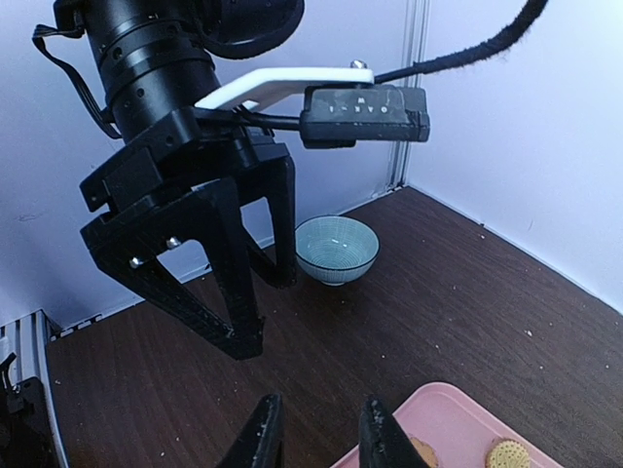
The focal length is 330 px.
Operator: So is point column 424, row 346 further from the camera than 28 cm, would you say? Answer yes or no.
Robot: Yes
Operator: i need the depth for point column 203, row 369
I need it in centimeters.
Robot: Approx. 32.0 cm
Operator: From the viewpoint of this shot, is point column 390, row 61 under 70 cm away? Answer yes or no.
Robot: Yes
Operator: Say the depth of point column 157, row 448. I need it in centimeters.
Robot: Approx. 24.1 cm
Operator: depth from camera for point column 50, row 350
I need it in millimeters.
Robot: Approx. 303 mm
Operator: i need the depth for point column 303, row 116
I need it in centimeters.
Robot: Approx. 12.6 cm
